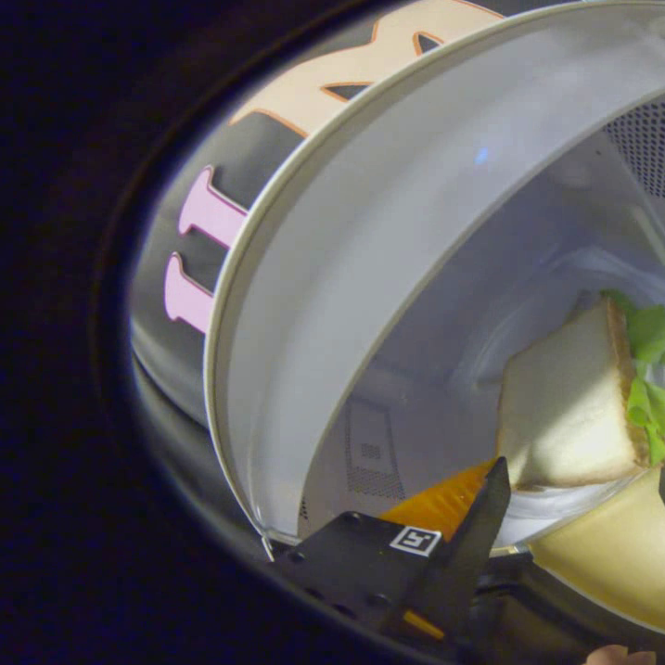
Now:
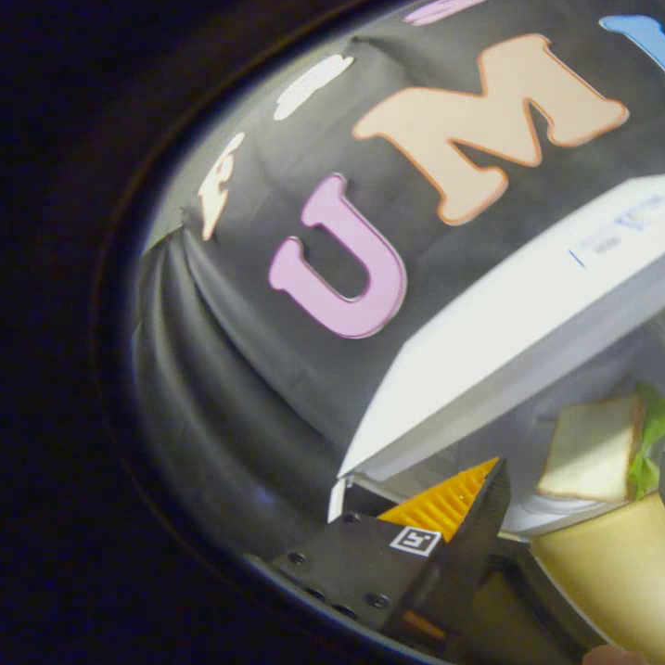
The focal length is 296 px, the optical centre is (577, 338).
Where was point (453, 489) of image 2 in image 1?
on the gripper
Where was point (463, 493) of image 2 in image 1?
on the gripper
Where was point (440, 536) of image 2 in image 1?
on the gripper
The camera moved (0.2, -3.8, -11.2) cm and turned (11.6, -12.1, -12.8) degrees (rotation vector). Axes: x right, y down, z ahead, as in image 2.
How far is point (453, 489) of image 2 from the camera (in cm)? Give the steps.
In image 1: it moves with the camera, so can't triangulate
Estimated depth ~ 10.5 cm
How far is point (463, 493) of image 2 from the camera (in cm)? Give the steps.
In image 1: it moves with the camera, so can't triangulate
Estimated depth ~ 10.2 cm
